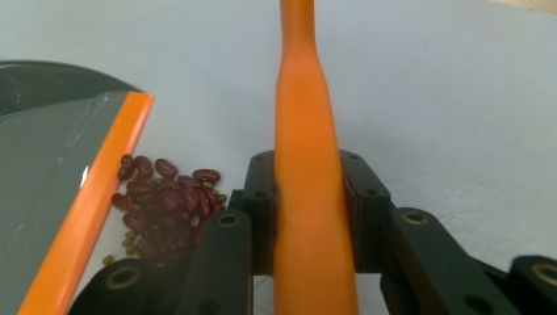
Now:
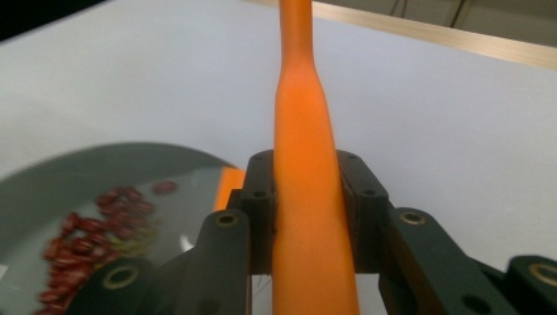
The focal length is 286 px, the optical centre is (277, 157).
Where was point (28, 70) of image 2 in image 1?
out of view
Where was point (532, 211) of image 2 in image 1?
[457, 133]
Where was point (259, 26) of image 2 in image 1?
out of view
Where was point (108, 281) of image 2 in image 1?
on the gripper
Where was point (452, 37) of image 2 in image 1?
out of view
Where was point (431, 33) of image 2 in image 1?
out of view
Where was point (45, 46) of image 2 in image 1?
out of view
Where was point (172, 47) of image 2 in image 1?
out of view
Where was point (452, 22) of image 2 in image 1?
out of view
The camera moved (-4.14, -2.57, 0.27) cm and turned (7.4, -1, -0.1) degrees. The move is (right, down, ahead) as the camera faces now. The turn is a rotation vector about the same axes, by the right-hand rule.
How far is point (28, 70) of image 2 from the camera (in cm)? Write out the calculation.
In image 1: out of view, so can't triangulate
Depth by eye ≈ 31.2 cm
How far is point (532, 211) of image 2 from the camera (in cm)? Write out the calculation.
In image 1: (457, 133)
Lens distortion: small
With the camera's turn undone = (457, 133) rotated by (-7.4, 1, 0.1) degrees = (464, 170)
Parallax in x = 464 - 532 = -68 px
Pixels from centre = 464 - 277 = 187 px
Depth = (focal length · move right - pixels from centre · move ahead) / parallax = (286 · (-4.14) - 187 · 0.27) / (-68) = (-1184.04 - 50.49) / (-68) = -1234.53 / (-68) = 18.2 cm
